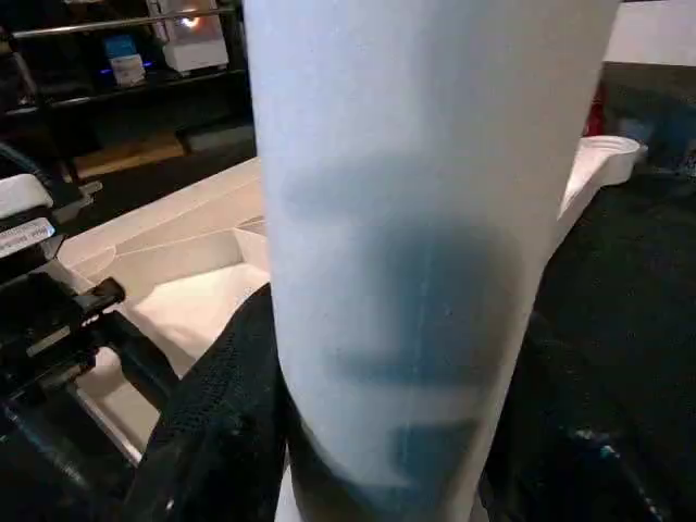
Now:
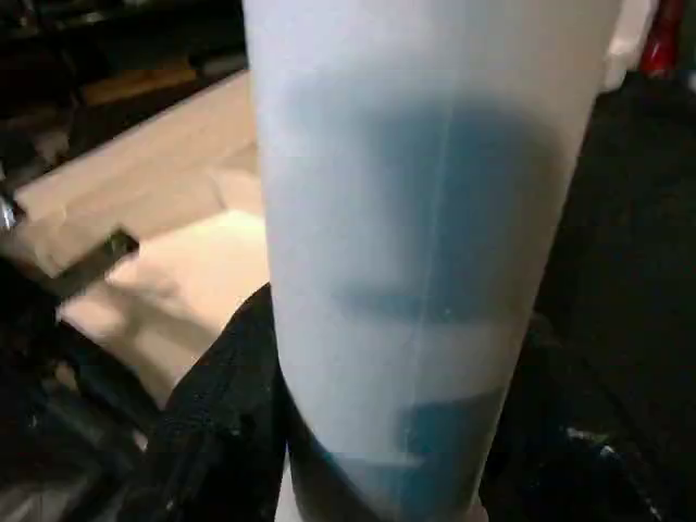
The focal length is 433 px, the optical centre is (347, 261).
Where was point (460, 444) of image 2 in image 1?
on the gripper
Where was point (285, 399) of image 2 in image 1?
on the gripper
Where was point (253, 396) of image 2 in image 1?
on the gripper
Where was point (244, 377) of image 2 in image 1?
on the gripper
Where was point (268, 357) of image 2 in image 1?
on the gripper
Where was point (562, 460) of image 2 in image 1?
on the gripper
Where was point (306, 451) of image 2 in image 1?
on the gripper
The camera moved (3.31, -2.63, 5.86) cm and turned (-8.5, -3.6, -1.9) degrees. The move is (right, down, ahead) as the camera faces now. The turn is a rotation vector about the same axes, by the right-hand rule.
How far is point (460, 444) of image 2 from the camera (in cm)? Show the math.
In image 1: it moves with the camera, so can't triangulate
Depth by eye ≈ 6.8 cm
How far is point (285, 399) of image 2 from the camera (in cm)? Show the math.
In image 1: it moves with the camera, so can't triangulate
Depth by eye ≈ 7.3 cm
